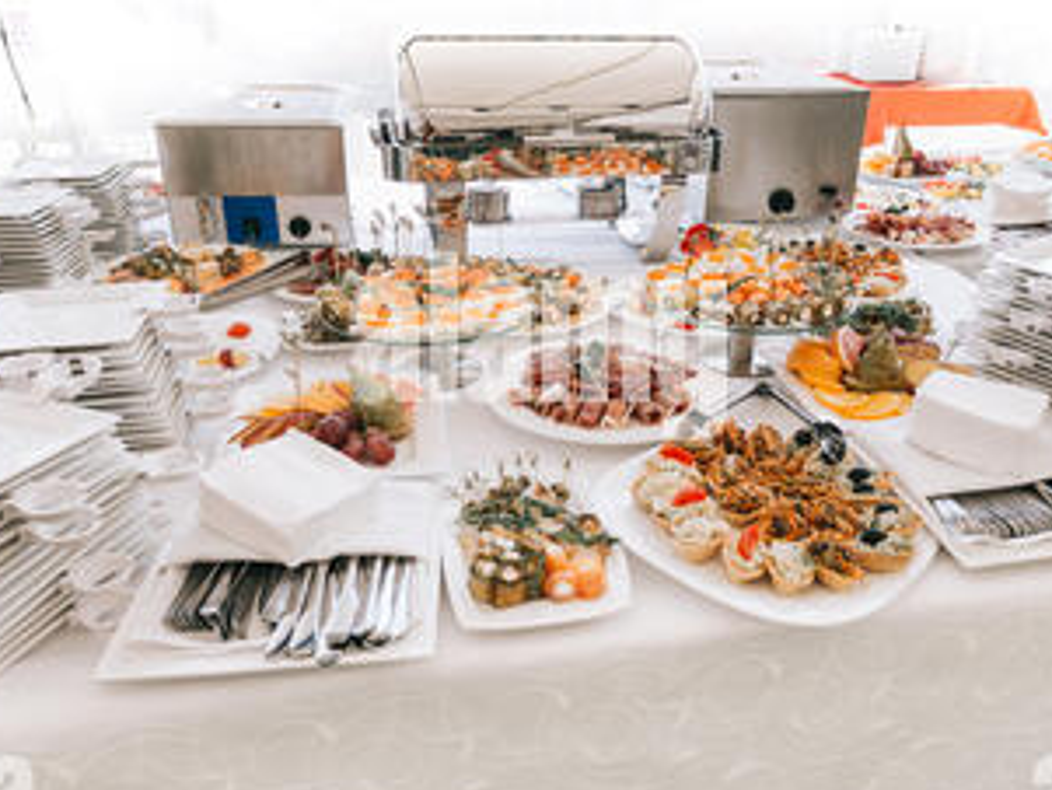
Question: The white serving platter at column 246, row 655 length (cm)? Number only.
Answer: 34

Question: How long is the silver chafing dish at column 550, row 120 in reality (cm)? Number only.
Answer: 61

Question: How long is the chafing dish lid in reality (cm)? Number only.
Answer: 54

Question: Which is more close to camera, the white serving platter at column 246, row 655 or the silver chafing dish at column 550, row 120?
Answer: white serving platter

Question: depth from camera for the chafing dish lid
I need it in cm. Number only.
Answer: 177

